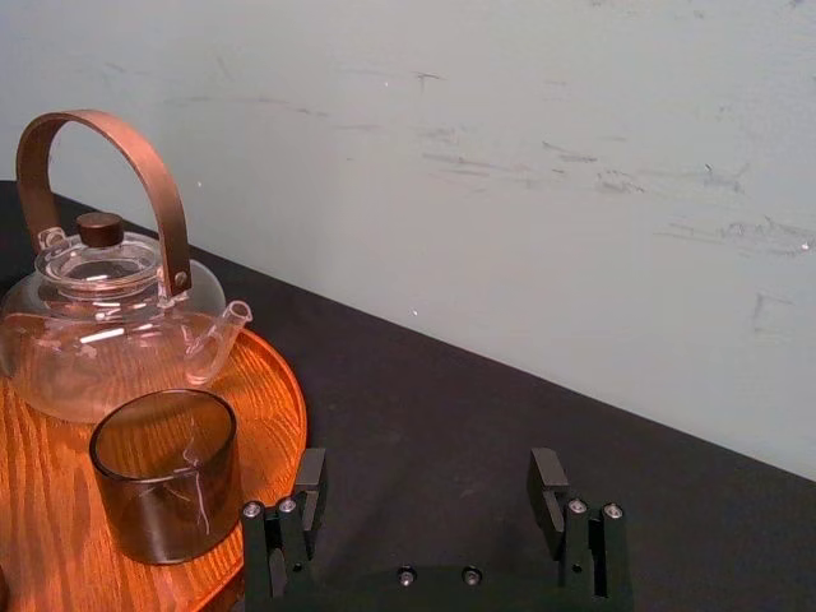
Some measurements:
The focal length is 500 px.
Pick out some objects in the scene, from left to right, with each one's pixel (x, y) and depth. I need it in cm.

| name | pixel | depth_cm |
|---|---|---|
| round wooden tray | [58, 551] | 24.7 |
| glass teapot | [106, 316] | 30.1 |
| brown glass cup | [166, 463] | 28.3 |

